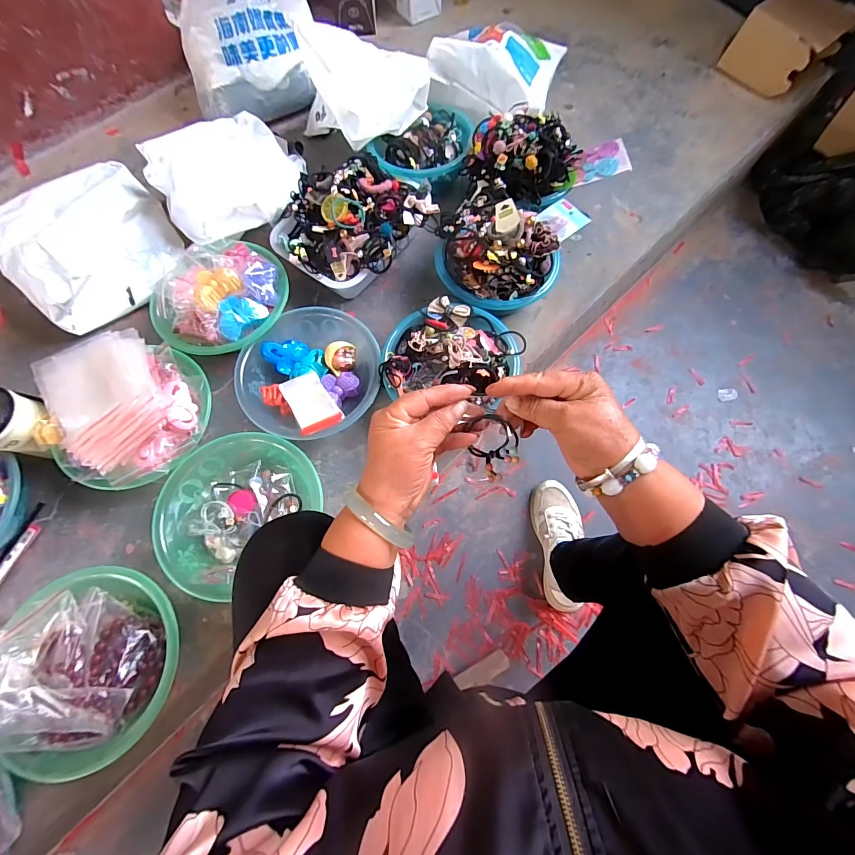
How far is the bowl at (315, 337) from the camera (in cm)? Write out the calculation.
Edge pixels: (233, 377), (380, 377)
Real size ≈ 25.7 cm
Apparent size = 380 - 233 = 147 px
Focal length ≈ 380 px
Distance from the camera = focal length · real size / apparent size = 380 · 25.7 / 147 = 66.4 cm
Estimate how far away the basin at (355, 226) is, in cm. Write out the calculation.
Edge pixels: (376, 161), (303, 272)
Real size ≈ 25.3 cm
Apparent size = √((376 - 303)² + (272 - 161)²) = 133 px
Distance from the camera = focal length · real size / apparent size = 380 · 25.3 / 133 = 72.3 cm
